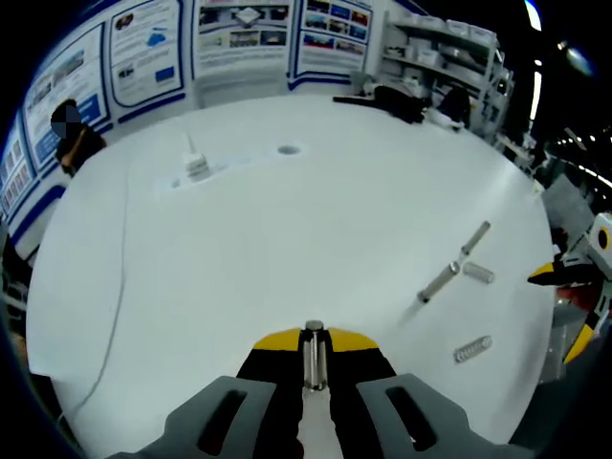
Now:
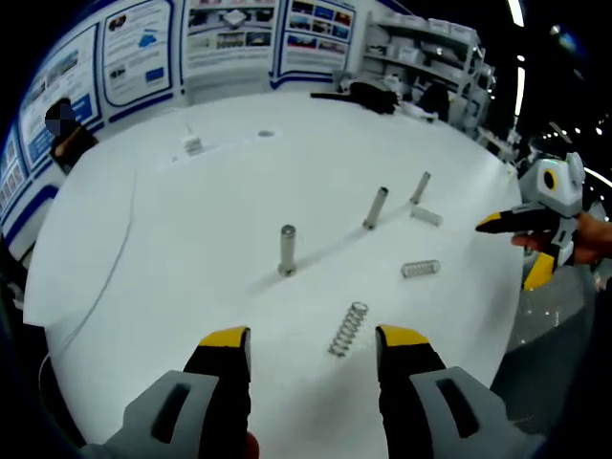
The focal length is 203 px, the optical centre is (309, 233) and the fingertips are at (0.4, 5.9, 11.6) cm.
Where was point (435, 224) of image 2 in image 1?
[486, 281]
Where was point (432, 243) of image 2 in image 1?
[482, 304]
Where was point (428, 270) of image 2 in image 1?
[480, 347]
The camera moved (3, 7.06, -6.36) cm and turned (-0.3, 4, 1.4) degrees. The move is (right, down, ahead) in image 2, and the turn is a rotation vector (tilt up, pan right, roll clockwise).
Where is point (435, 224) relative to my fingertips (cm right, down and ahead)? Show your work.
Match in image 1: (486, 281)
Lens distortion: too large to triangulate
Estimated depth ≈ 27.4 cm
Right of the camera ≈ 19.7 cm
Down from the camera ≈ -1.5 cm
From the fingertips = (right, down, depth) - fingertips = (19.7, -1.5, 27.4) - (0.4, 5.9, 11.6) = (19.3, -7.4, 15.8) cm
Would closing now pinch that exact spot? no
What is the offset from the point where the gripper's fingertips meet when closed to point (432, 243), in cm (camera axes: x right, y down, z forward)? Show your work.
Match in image 1: (482, 304)
Lens distortion: too large to triangulate
Estimated depth ≈ 24.7 cm
Right of the camera ≈ 17.3 cm
Down from the camera ≈ 1.3 cm
From the fingertips = (right, down, depth) - fingertips = (17.3, 1.3, 24.7) - (0.4, 5.9, 11.6) = (16.9, -4.6, 13.1) cm
Would closing now pinch that exact spot? no
